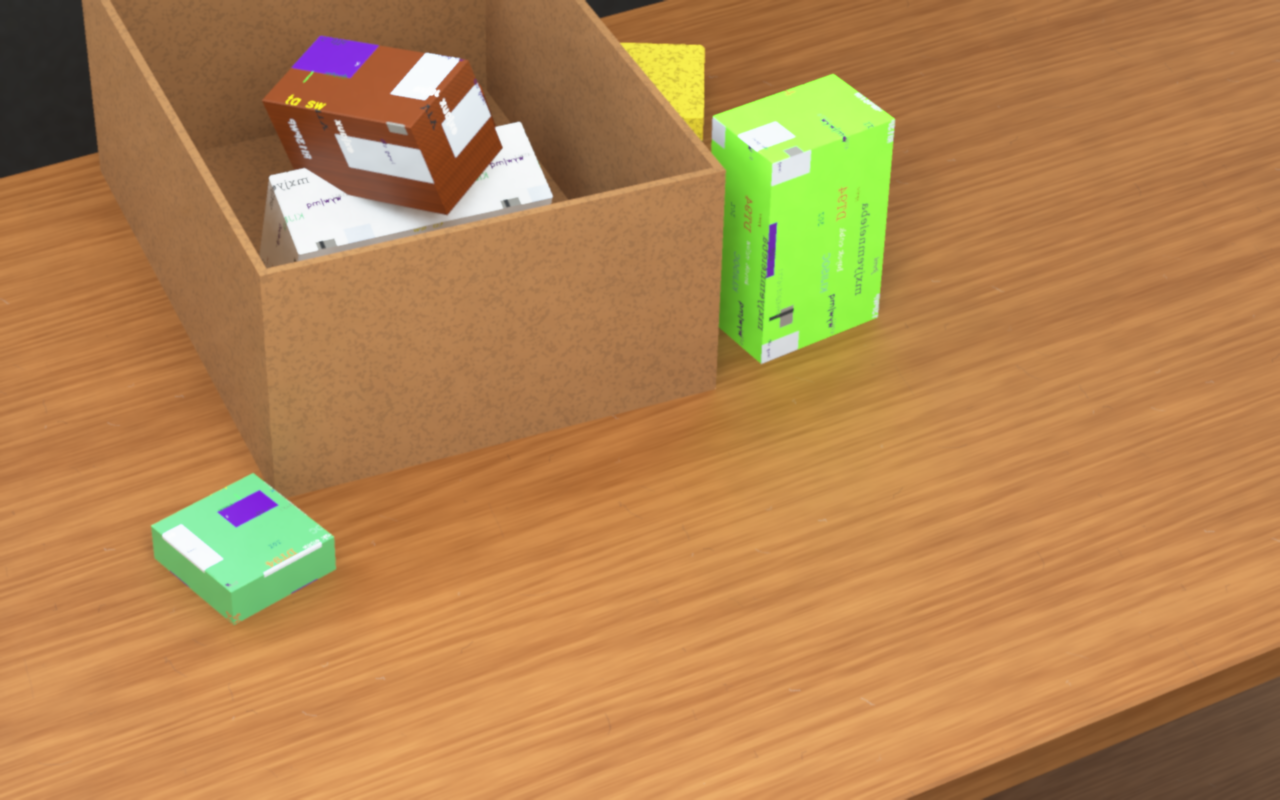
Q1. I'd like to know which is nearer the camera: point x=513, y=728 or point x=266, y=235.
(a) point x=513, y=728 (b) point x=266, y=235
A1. (a)

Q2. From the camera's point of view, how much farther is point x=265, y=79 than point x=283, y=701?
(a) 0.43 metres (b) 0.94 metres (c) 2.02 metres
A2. (a)

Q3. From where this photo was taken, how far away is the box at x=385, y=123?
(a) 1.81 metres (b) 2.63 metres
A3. (a)

